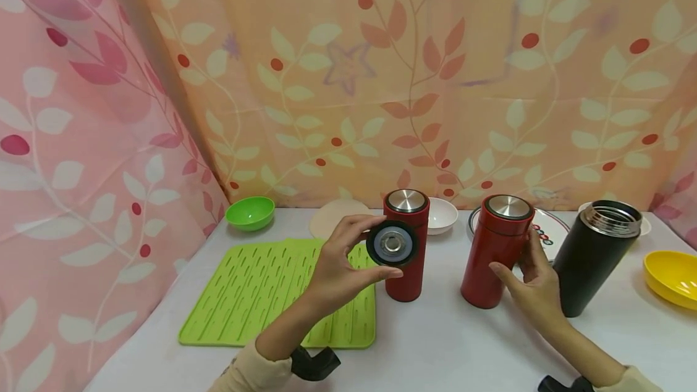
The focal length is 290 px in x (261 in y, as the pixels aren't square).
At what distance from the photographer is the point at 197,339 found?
1.589 ft

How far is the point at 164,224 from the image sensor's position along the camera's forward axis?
553 mm

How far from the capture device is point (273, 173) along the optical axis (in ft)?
2.306

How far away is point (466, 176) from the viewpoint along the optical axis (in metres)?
0.644

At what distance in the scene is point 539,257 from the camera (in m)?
0.383

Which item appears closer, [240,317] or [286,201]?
[240,317]

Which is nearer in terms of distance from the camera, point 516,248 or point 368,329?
point 516,248

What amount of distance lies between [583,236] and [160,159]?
2.283 ft

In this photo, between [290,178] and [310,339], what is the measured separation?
39.6 centimetres

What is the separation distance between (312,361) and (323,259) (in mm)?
135

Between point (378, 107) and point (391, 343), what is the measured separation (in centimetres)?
46.0

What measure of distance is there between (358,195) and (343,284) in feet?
1.412

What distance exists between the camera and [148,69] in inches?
19.69

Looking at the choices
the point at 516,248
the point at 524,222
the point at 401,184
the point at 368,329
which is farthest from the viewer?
the point at 401,184

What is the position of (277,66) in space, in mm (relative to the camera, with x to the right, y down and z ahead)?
(-132, -267, 531)

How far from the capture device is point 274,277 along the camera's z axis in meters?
0.578

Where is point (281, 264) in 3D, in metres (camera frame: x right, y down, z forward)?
(-0.138, 0.155, 0.604)

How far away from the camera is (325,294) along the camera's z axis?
312 millimetres

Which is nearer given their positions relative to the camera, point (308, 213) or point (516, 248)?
point (516, 248)

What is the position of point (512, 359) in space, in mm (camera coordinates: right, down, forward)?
(234, 260, 418)

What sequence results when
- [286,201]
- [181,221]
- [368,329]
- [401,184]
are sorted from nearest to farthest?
[368,329]
[181,221]
[401,184]
[286,201]

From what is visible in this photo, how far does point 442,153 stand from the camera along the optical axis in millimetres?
616

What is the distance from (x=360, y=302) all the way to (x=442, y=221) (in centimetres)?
30.6
